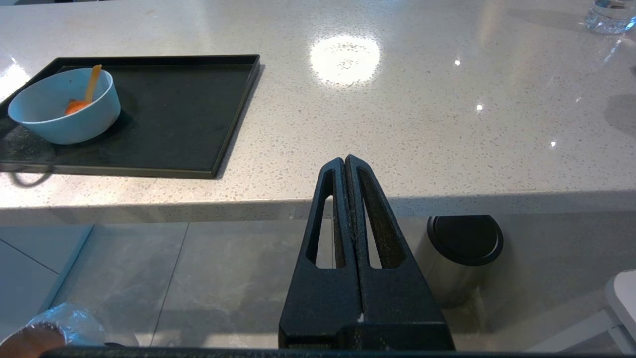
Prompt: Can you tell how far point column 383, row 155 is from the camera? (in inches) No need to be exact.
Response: Roughly 14 in

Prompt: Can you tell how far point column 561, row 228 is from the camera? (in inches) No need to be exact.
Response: Roughly 25 in

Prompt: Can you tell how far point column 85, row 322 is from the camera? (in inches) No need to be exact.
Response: Roughly 31 in

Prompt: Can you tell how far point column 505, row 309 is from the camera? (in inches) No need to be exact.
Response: Roughly 33 in

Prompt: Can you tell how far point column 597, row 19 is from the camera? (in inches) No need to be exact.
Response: Roughly 19 in

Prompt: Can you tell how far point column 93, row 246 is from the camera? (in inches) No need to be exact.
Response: Roughly 46 in

